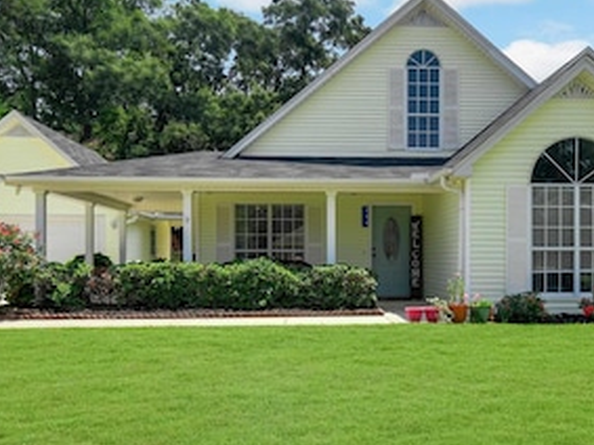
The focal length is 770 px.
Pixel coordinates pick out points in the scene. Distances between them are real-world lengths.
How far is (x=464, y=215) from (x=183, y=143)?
949 inches

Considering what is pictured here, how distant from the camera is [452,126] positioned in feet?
60.2

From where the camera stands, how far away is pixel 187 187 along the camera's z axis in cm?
1583

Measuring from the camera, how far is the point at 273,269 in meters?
14.9

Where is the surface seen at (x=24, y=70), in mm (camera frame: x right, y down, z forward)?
(-14175, -7888, 40835)

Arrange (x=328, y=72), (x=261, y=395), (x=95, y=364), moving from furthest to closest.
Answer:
(x=328, y=72), (x=95, y=364), (x=261, y=395)

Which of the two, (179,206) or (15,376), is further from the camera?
(179,206)

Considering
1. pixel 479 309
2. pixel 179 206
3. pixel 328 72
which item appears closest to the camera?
pixel 479 309

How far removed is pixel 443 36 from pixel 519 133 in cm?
456

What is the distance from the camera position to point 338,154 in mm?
18324

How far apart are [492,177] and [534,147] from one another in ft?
3.23

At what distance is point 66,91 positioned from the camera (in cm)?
4029

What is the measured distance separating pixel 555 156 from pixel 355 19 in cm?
2847

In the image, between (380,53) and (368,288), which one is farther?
(380,53)

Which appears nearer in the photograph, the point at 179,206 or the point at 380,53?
the point at 380,53

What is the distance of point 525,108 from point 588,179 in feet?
6.32

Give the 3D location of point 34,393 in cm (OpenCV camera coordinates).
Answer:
(-250, 164, 736)

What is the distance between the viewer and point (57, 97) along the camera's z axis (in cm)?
4061

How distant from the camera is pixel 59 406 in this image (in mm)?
6807

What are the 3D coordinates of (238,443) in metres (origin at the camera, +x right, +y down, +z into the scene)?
(-0.42, 1.60, 5.49)

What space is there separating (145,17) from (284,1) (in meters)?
7.74

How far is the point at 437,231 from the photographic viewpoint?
17241 millimetres

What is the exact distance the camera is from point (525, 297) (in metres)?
13.5
